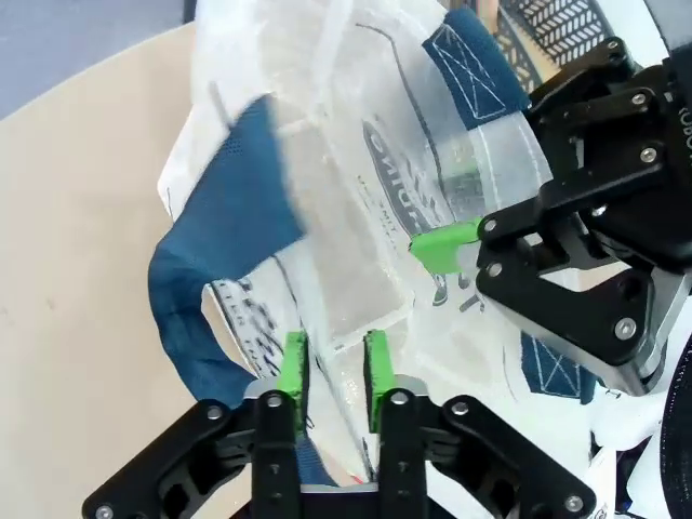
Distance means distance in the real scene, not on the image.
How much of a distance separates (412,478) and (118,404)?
37.1 centimetres

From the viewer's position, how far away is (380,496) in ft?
0.241

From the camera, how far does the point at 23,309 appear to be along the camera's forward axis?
0.961 feet

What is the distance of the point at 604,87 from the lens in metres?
0.117

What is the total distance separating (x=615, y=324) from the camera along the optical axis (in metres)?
0.081

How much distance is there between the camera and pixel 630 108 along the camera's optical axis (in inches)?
3.64

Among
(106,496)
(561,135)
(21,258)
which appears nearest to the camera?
(106,496)

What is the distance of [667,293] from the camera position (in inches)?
3.01

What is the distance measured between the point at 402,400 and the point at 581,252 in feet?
0.238

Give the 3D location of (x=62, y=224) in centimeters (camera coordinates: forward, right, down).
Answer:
(30.4, -27.0, -3.8)

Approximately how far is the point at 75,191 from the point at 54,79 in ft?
3.707

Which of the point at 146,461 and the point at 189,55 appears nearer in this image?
the point at 146,461

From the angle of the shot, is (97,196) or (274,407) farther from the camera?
(97,196)

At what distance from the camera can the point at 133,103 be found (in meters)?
0.316

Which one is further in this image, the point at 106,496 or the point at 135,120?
the point at 135,120

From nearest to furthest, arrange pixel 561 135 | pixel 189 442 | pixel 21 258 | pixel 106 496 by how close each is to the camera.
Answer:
1. pixel 106 496
2. pixel 189 442
3. pixel 561 135
4. pixel 21 258

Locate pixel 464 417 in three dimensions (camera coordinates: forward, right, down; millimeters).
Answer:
(100, 33, 43)

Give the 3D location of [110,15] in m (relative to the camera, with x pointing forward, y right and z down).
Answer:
(0.999, -0.826, -0.877)

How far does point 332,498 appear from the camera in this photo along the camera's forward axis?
0.075 m

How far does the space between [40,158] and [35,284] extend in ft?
0.404

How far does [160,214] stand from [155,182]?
3.1cm

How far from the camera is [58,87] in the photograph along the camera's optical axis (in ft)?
0.930

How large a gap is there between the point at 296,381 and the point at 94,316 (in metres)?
0.305
